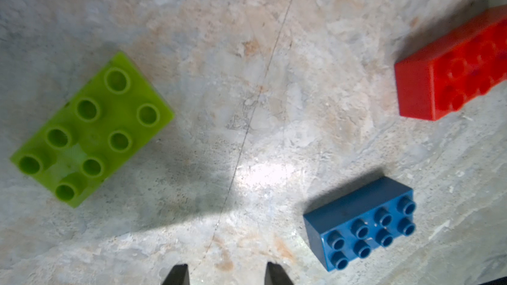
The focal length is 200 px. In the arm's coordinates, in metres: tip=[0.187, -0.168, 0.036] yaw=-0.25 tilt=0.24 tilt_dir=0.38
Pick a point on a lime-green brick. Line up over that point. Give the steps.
Lime-green brick: pixel (117, 113)
Spot straight below the gripper: (215, 229)
Offset right in the picture ≈ -0.042 m
Offset up in the picture ≈ 0.068 m
Picture right, in the arm's axes = (cos(yaw), sin(yaw)) = (cos(-0.25), sin(-0.25)) = (0.969, -0.247)
Picture up, in the arm's axes = (-sin(yaw), cos(yaw)) = (0.247, 0.969)
Move = offset right × picture right + offset up × picture up = -0.042 × (0.969, -0.247) + 0.068 × (0.247, 0.969) = (-0.024, 0.076) m
Target = tip + move = (0.187, -0.168) + (-0.024, 0.076) = (0.163, -0.092) m
Distance to move = √((-0.024)² + 0.076²) = 0.080 m
Lined up before moving (within 0.02 m)? 0.080 ≥ 0.02, so no
